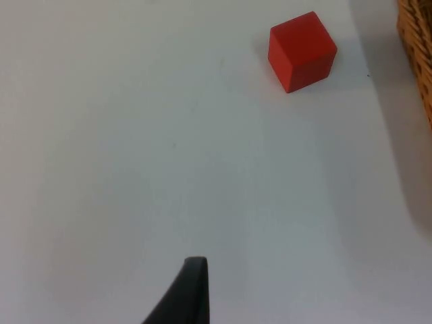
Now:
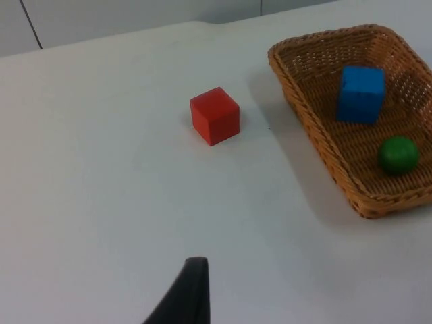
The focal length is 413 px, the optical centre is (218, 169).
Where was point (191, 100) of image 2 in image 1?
[273, 28]
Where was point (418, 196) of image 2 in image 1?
out of view
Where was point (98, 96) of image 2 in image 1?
out of view
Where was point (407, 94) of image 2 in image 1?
out of view
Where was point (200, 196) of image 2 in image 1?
[268, 163]
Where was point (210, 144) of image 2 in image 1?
[288, 91]
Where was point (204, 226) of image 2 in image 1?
[269, 206]
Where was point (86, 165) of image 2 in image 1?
[134, 98]
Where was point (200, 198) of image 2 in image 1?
[267, 166]
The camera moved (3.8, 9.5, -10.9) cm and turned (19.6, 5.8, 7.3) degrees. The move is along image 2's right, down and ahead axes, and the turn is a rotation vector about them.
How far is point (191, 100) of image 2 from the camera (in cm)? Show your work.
In image 1: (273, 28)
Lens distortion: small
Without the rotation = (273, 28) rotated by (-19.6, -5.8, -7.3) degrees = (220, 172)
Disparity in y = 172 - 100 = 72 px
Pixels from centre = 172 - 169 = 3 px
Depth = (focal length * move down - pixels from centre * move ahead) / disparity = (413 * 9.5 - 3 * (-10.9)) / 72 = (3923.5 - (-32.7)) / 72 = 3956.2 / 72 = 54.9 cm
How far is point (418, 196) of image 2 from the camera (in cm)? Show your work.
In image 1: out of view, so can't triangulate
Depth: about 41.8 cm
